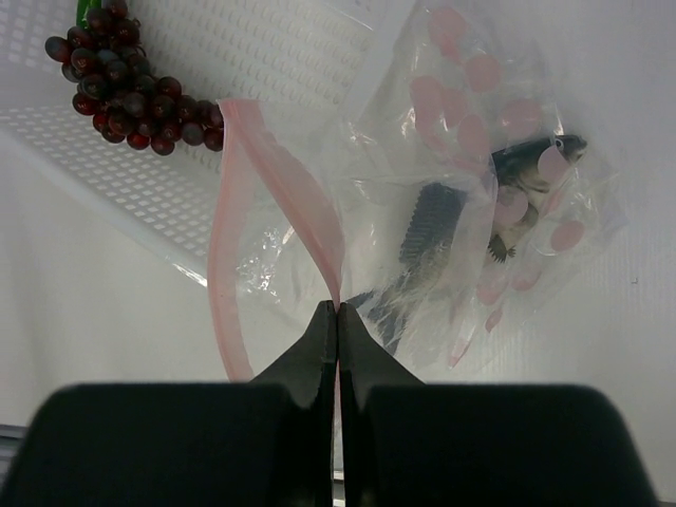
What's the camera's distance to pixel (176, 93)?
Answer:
approx. 0.362 meters
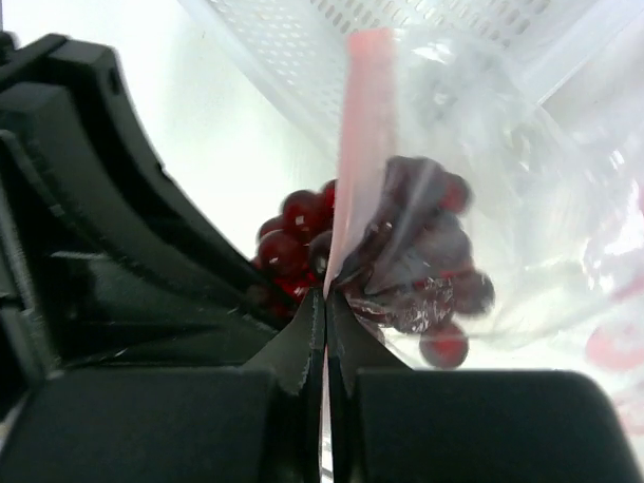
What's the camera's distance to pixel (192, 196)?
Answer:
approx. 0.430 meters
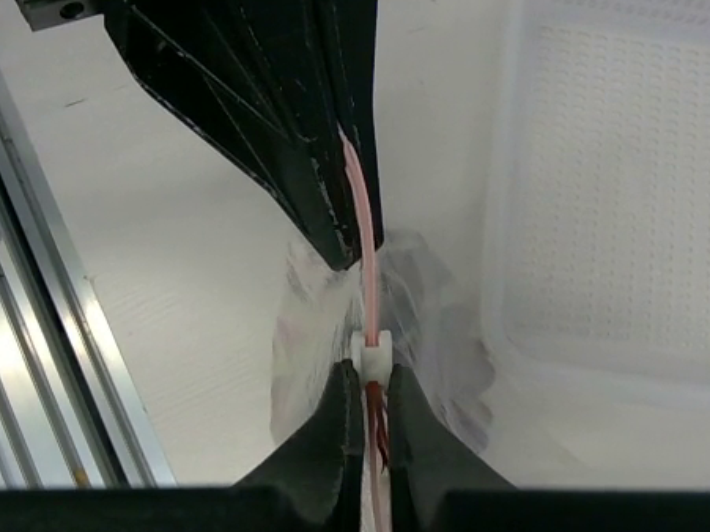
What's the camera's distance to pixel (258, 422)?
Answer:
approx. 0.445 meters
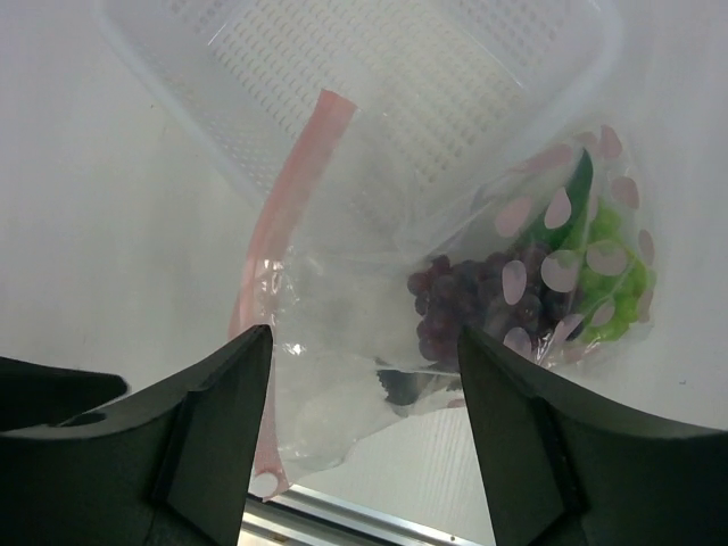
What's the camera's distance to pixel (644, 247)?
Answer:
approx. 0.328 meters
